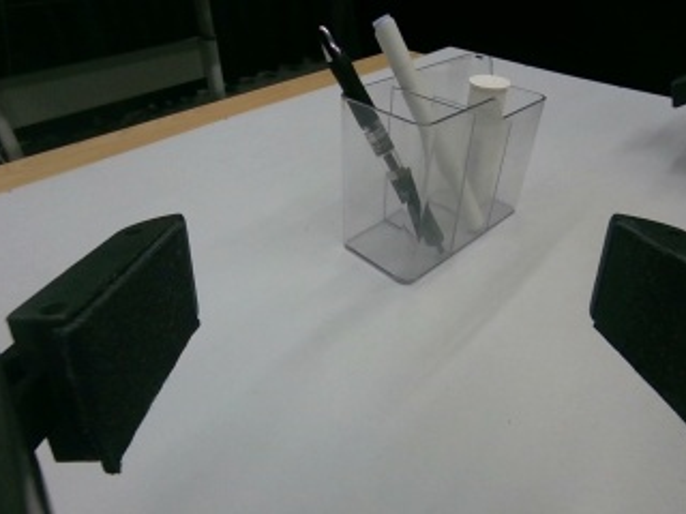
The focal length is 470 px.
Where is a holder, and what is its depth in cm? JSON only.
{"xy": [455, 163], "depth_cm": 25.1}
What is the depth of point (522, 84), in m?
0.570
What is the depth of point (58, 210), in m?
0.343
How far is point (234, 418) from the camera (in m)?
0.211
